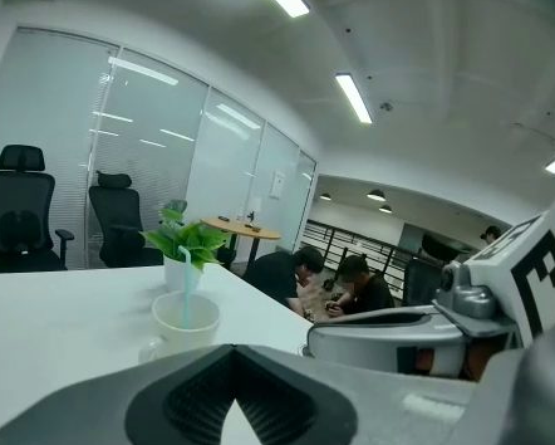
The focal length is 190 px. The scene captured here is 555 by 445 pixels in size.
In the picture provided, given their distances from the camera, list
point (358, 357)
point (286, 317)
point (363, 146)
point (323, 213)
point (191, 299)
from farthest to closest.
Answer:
point (323, 213) → point (363, 146) → point (286, 317) → point (191, 299) → point (358, 357)

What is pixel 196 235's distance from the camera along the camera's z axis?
0.414 m

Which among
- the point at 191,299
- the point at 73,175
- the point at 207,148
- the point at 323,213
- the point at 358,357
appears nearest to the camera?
the point at 358,357

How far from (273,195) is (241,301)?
2.933 meters

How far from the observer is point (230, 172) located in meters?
2.505

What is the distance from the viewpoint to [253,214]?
2.227 m

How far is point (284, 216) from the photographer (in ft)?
12.210

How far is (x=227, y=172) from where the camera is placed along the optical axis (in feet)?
8.116

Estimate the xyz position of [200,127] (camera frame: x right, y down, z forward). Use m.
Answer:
(-0.847, -1.143, 2.017)

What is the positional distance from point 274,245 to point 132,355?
138.78 inches

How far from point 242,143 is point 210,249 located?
2.478m

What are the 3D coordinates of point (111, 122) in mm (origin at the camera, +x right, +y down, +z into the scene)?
(-1462, -1017, 1263)

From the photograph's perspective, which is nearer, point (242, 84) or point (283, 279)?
point (283, 279)

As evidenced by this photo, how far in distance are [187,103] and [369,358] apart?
2.466m

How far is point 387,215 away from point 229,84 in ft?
14.087

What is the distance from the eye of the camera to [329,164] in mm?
4290

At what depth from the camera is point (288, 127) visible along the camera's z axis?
324.3cm

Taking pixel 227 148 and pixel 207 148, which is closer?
pixel 207 148

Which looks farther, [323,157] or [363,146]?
[323,157]

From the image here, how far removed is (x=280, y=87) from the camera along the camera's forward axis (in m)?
2.915

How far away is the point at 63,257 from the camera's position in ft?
2.415

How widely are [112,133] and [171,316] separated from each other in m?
1.984

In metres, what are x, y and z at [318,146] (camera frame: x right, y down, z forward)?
(0.918, -1.653, 4.174)
